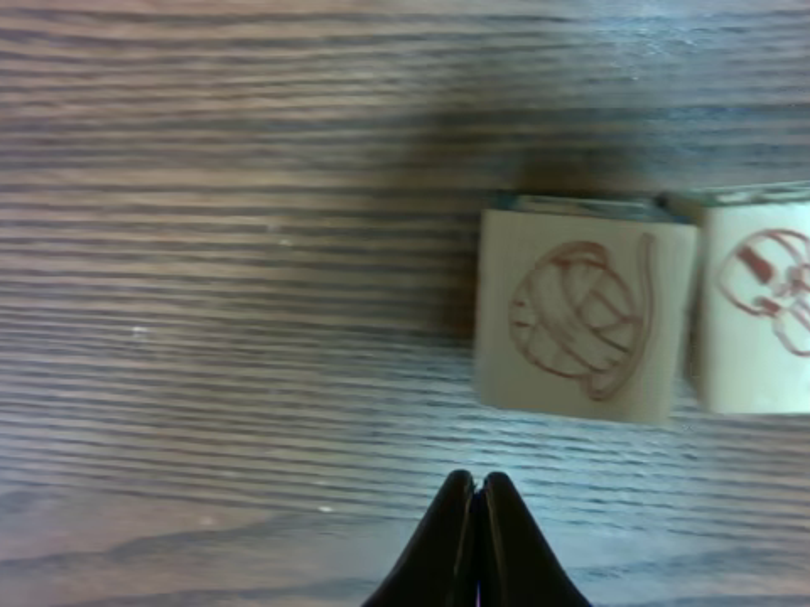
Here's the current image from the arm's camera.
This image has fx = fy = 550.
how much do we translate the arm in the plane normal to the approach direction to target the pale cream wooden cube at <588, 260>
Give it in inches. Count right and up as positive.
(+0.6, +1.8)

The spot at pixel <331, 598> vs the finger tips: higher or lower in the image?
lower

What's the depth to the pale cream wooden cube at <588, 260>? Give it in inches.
3.0

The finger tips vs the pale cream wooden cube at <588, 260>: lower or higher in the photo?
lower

